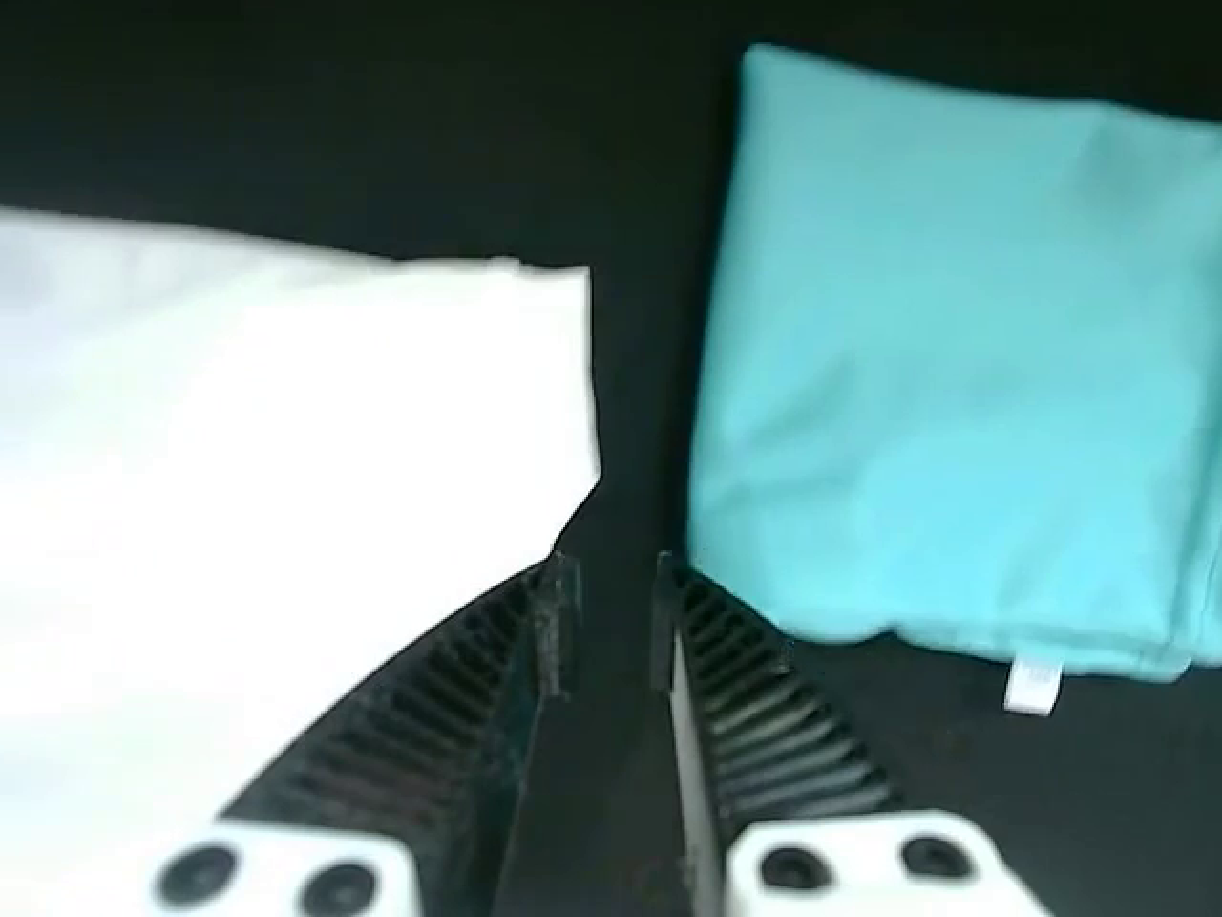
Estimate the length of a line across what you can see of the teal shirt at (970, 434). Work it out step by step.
Physical size ≈ 15.4 cm
Edges: (943, 649), (1014, 98)
Apparent size = sqrt((1014 - 943)^2 + (649 - 98)^2) = 556 px
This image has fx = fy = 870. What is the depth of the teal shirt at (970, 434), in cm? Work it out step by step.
Depth = focal length * physical size / apparent size = 870 * 15.4 / 556 = 24.1 cm
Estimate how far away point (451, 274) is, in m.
0.241
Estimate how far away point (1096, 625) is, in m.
0.250
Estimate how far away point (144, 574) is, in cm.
24.1
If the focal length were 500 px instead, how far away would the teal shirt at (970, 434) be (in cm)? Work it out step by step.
Depth = focal length * physical size / apparent size = 500 * 15.4 / 556 = 13.8 cm
